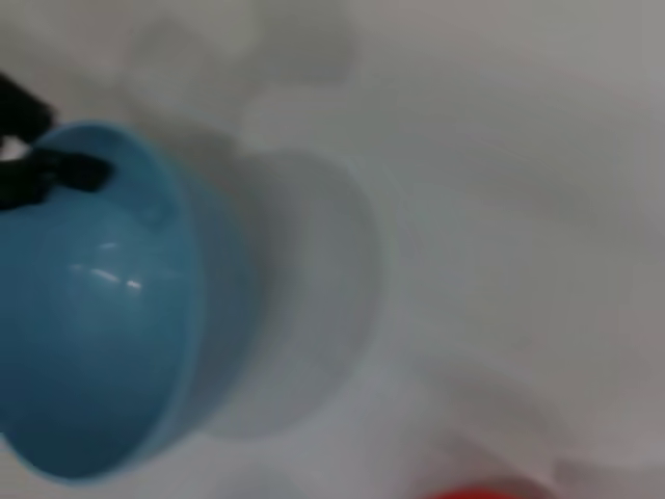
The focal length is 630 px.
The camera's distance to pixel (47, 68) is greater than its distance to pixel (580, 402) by 8.3in.
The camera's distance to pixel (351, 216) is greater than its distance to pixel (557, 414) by 2.5in.
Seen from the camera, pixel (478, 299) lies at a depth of 10.6in.
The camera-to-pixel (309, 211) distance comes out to 12.6in.
